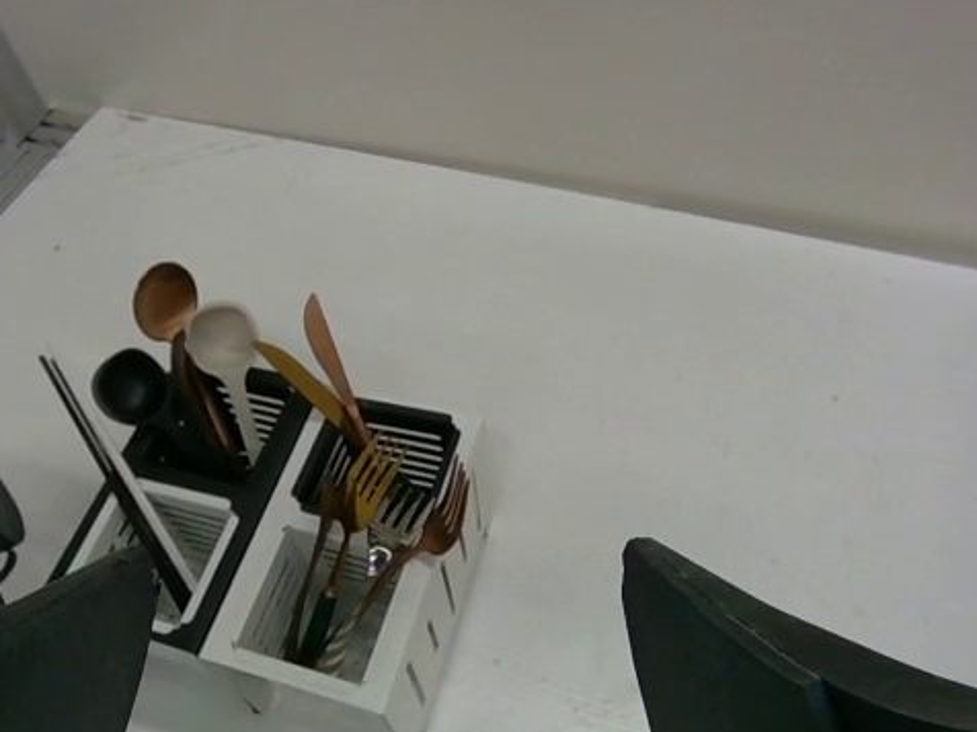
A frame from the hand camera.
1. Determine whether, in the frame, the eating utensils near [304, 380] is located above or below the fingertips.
Above
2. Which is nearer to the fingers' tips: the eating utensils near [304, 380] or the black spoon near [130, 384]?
The eating utensils
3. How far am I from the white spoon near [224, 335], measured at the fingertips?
39.1 centimeters
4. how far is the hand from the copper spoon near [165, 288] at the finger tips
41.1 centimeters
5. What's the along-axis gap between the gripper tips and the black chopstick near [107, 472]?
22.4 centimeters
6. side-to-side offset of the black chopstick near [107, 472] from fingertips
Left by 17.7 centimeters
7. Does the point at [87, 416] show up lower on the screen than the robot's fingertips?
No
